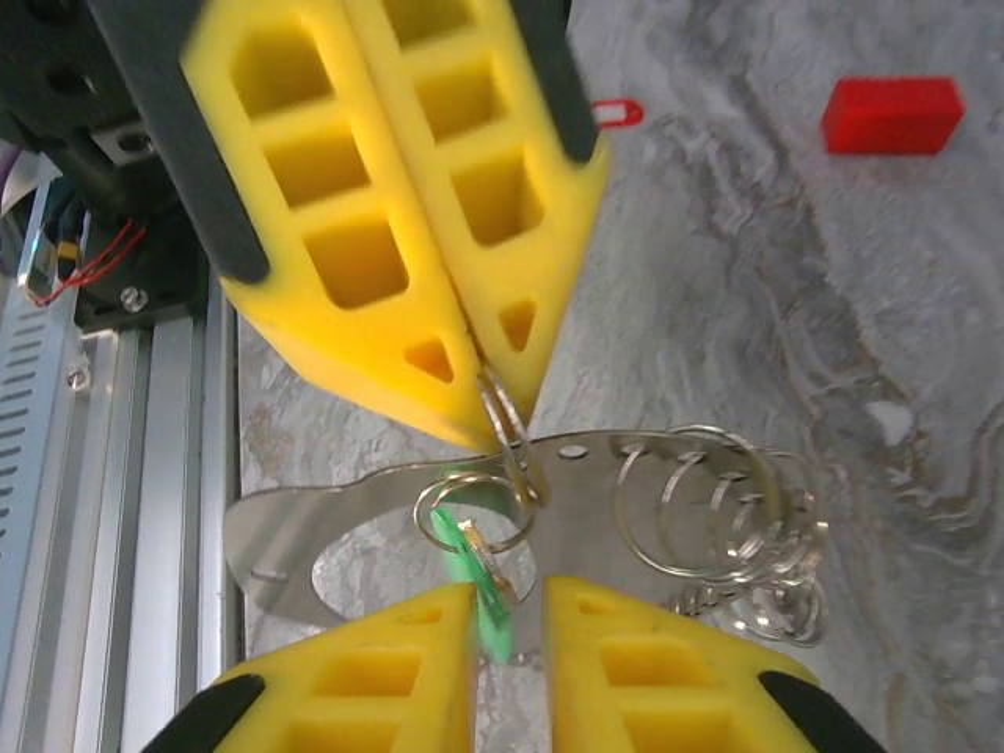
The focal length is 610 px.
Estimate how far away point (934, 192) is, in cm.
33.2
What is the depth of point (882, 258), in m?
0.31
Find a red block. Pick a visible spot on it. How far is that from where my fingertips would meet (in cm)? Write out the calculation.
Where the fingertips would meet: at (511, 609), depth ~ 9.3 cm
Red block: at (876, 116), depth ~ 32.7 cm
Forward = object depth - fingertip depth = 32.7 - 9.3 = 23.4 cm
Right of the fingertips ~ 20.0 cm
Down from the fingertips ~ -17.6 cm
Straight-line distance = sqrt(forward**2 + right**2 + down**2) = sqrt(23.4**2 + 20.0**2 + (-17.6)**2) = 35.5 cm
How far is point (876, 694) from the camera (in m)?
0.22
